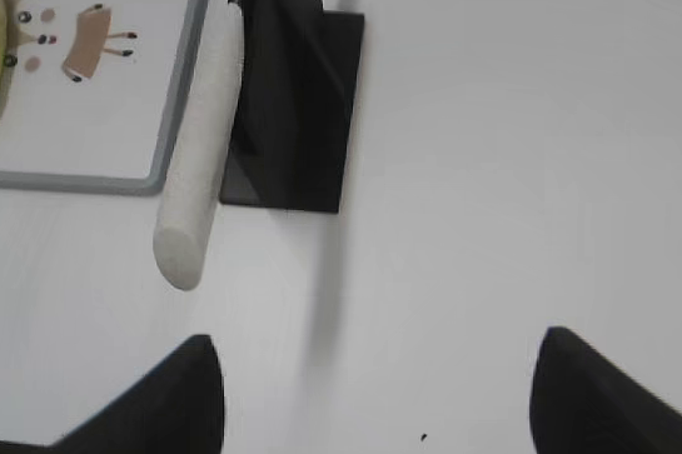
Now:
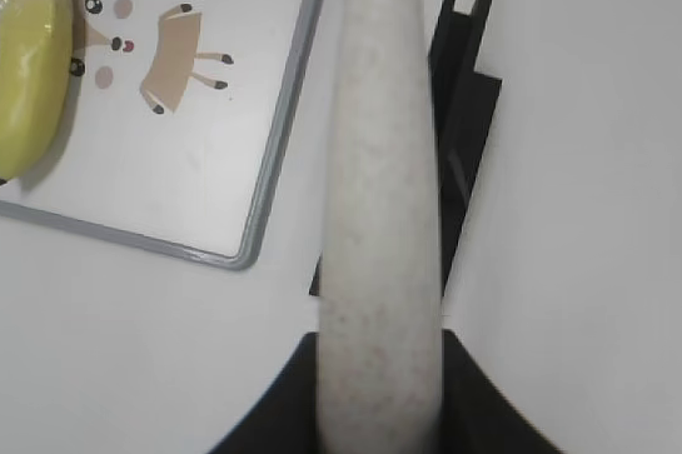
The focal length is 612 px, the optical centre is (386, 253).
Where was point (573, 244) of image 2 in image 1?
[448, 126]
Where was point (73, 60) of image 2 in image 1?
[7, 55]
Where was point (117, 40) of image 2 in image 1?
[42, 37]
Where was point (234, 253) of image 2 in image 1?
[146, 175]
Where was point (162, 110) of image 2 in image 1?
[80, 79]
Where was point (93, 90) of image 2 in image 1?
[23, 74]
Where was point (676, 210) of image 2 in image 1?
[533, 85]
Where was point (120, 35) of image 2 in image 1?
[45, 33]
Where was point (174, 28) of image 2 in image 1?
[89, 21]
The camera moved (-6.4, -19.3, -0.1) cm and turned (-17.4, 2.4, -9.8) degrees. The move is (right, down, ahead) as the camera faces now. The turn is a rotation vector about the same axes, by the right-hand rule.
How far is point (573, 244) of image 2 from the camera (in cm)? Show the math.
Match in image 1: (448, 126)
Lens distortion: small
With the camera's turn undone = (448, 126) rotated by (17.4, -2.4, 9.8) degrees = (468, -73)
Parallax in y = -73 − 244 = -317 px
Pixels from centre = -73 − 253 = -326 px
Depth = (focal length × move down − pixels from centre × move ahead) / parallax = (612 × (-19.3) − (-326) × (-0.1)) / (-317) = (-11811.6 − 32.6) / (-317) = -11844.2 / (-317) = 37.4 cm
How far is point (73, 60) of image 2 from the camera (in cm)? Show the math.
Match in image 1: (7, 55)
Lens distortion: small
With the camera's turn undone = (7, 55) rotated by (17.4, -2.4, 9.8) degrees = (-40, -275)
Parallax in y = -275 − 60 = -335 px
Pixels from centre = -275 − 253 = -528 px
Depth = (focal length × move down − pixels from centre × move ahead) / parallax = (612 × (-19.3) − (-528) × (-0.1)) / (-335) = (-11811.6 − 52.8) / (-335) = -11864.4 / (-335) = 35.4 cm
